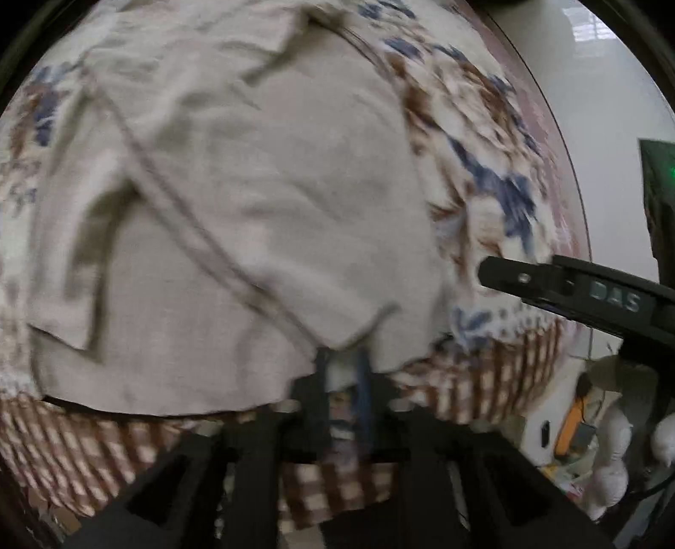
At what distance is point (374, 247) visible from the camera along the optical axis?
15.8cm

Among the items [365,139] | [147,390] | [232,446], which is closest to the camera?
[232,446]

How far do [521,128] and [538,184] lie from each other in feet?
0.253

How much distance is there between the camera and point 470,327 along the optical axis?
184 mm

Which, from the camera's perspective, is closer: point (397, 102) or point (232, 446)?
point (232, 446)

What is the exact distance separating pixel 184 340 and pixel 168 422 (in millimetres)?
59

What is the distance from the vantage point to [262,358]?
0.132 metres

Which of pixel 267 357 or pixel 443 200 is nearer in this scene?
pixel 267 357

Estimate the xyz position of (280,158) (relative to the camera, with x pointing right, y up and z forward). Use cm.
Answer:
(-3.3, 6.9, 13.9)

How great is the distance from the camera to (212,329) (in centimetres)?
12.6

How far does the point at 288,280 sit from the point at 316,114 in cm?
10.9

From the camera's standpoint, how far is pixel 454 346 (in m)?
0.181

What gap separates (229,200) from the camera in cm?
13.1

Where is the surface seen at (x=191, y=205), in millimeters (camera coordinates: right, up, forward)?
(-82, 39, 125)

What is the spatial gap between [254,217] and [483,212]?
0.176 m

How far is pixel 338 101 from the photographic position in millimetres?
150

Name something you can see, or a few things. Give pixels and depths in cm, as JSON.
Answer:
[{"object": "floral blanket", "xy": [477, 138], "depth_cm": 18.9}, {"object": "beige long-sleeved shirt", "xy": [235, 201], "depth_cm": 13.2}]

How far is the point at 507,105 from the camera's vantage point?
8.64 inches
